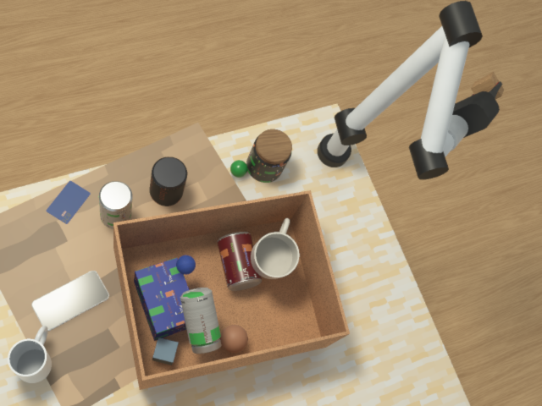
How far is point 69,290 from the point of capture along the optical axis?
4.769ft

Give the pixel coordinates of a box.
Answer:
[162, 298]

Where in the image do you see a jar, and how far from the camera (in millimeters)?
(201, 320), 1342 millimeters

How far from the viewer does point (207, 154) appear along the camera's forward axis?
64.10 inches

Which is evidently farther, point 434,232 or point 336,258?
point 434,232

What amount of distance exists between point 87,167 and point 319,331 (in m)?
1.33

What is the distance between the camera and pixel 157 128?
8.723 ft

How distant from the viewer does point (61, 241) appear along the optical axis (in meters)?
1.49

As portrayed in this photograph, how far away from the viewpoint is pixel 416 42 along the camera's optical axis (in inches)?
119.57

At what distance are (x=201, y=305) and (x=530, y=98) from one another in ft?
7.26

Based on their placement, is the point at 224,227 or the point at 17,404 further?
the point at 224,227

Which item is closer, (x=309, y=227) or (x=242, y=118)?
(x=309, y=227)

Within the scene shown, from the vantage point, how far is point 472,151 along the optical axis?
290.5 centimetres

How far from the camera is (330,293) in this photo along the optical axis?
1.43m

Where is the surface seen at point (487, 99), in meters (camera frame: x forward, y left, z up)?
(1.384, -0.420, 0.201)

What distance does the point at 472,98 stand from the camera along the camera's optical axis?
4.584 ft

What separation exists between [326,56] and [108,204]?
1714 mm

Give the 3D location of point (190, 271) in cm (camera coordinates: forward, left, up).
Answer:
(140.4, 15.9, -13.4)

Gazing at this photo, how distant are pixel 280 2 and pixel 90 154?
40.80 inches
